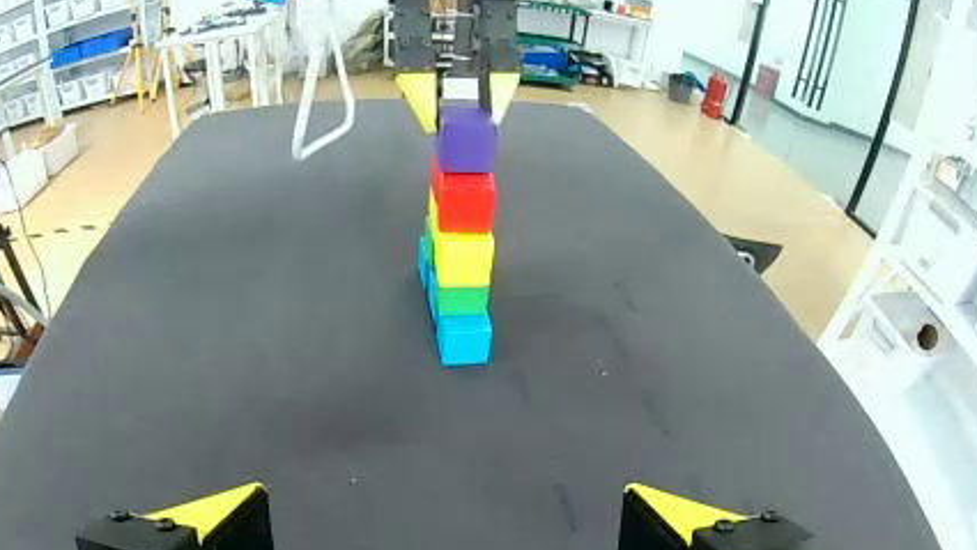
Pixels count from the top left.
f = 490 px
Tell me if the purple cube near (465, 136) would slide into a 2 inches opening without touching the sides.

Yes.

Estimate the camera's range to the blue cube near (465, 337). (in inches) Just the number.

12.0

